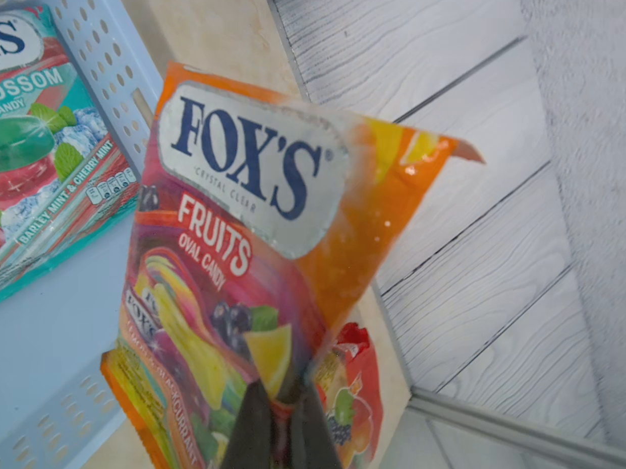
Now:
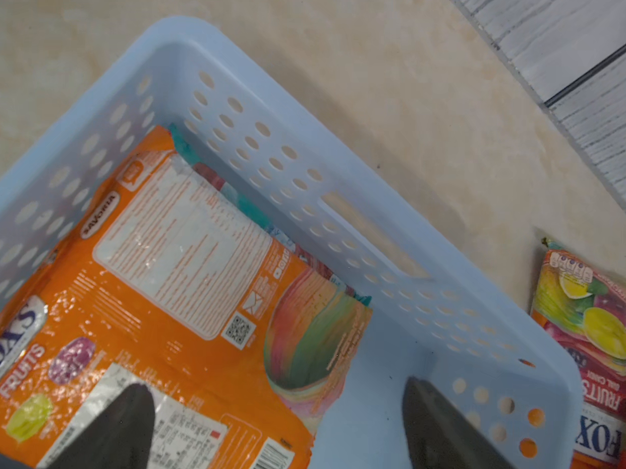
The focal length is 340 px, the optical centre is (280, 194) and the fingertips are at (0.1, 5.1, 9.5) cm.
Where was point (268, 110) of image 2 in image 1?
[109, 11]
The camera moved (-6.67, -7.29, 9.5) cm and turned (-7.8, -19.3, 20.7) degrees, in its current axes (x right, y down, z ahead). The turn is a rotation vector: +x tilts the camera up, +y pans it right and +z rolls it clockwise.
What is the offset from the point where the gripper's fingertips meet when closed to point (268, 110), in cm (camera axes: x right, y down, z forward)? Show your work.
In image 1: (109, 11)
Lens distortion: small
With the camera's turn undone = (109, 11) rotated by (7.8, 19.3, -20.7) degrees = (171, 27)
Disparity in x = 171 − 268 = -97 px
Pixels from centre = 171 − 280 = -109 px
Depth = (focal length × move right − pixels from centre × move ahead) ÷ disparity = (340 × (-6.67) − (-109) × 9.5) ÷ (-97) = (-2267.8 − (-1035.5)) ÷ (-97) = -1232.3 ÷ (-97) = 12.7 cm
Right of the camera ≈ -0.4 cm
Down from the camera ≈ -2.9 cm
Offset = (right, down, depth) − fingertips = (-0.4, -2.9, 12.7) − (0.1, 5.1, 9.5) = (-0.5, -8.0, 3.2) cm
Between the fingers? no
